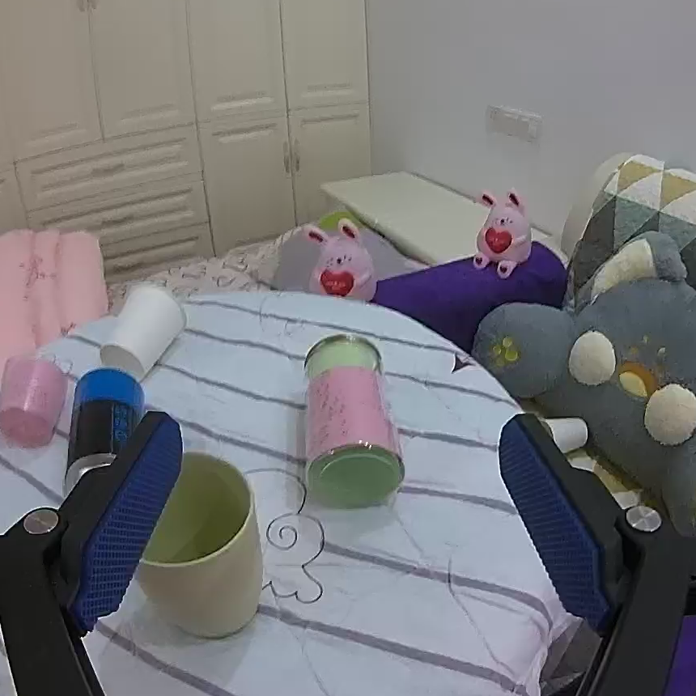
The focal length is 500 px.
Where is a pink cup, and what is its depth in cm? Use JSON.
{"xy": [33, 384], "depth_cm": 38.5}
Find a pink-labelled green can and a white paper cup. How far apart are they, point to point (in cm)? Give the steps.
Pink-labelled green can: pixel (353, 450), depth ≈ 31.0 cm
White paper cup: pixel (150, 318), depth ≈ 48.1 cm
Gap across the image ≈ 21.2 cm
Depth gap = 48.1 - 31.0 = 17.1 cm
Distance = sqrt(gap across the image^2 + depth gap^2) = sqrt(21.2^2 + 17.1^2) = 27.2 cm
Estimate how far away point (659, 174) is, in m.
0.864
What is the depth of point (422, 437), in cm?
39.2
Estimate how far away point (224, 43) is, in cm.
182.7
